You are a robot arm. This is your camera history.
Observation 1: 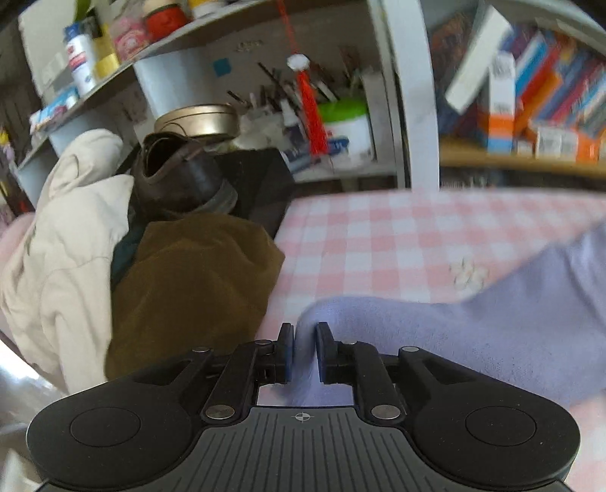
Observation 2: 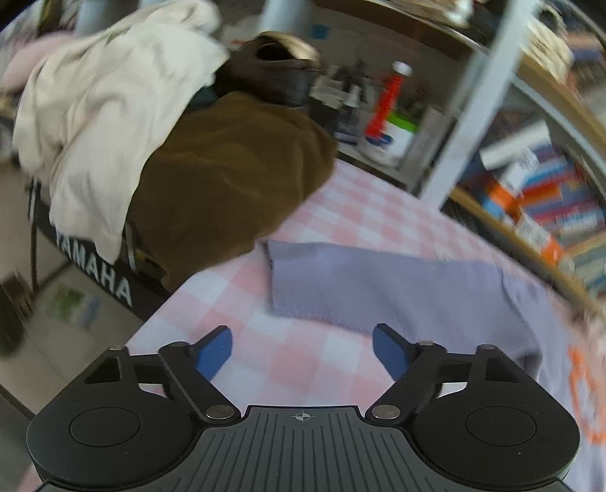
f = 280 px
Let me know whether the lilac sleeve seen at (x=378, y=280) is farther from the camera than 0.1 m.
Yes
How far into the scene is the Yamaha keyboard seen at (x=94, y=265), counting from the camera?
It's roughly 0.603 m from the lens.
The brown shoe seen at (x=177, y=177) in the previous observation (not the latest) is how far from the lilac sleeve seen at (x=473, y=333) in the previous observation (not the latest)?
Estimated: 0.302 m.
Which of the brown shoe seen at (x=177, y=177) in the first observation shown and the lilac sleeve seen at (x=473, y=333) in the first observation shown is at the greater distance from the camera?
The farther one is the brown shoe.
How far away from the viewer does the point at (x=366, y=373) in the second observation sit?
Depth: 0.139 m.
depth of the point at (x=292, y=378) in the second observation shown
I'd estimate 0.124 m.
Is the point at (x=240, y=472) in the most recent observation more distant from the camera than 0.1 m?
No
